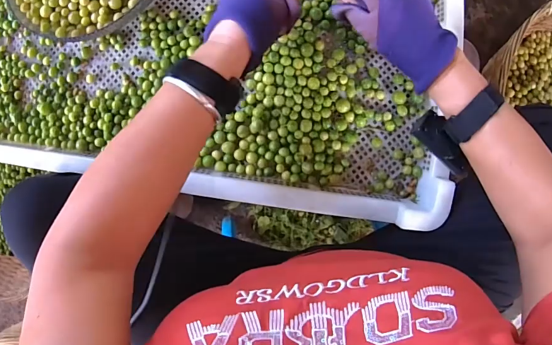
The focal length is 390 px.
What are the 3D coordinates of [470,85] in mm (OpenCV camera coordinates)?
(178, -76, 311)

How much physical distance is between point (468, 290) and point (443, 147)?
0.550 ft

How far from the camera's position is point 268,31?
347 millimetres

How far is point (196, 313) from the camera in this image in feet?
0.820

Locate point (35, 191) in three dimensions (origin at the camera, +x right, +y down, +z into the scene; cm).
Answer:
(-26.4, 2.2, 36.8)

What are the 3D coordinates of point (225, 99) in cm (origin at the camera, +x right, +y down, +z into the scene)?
(-4.3, -6.3, 33.0)

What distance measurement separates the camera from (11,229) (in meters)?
0.347

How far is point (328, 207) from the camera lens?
0.441 meters

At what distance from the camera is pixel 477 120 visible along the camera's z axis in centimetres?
31.7

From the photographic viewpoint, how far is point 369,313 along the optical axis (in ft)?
0.784

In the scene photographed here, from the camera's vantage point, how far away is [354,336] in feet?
0.749

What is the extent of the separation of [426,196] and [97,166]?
1.237 ft

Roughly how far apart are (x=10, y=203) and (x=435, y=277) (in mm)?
421

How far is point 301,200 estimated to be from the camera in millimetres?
444

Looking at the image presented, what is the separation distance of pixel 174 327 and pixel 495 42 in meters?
0.890

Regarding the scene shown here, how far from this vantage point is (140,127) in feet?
0.957

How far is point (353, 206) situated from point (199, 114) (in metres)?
0.216
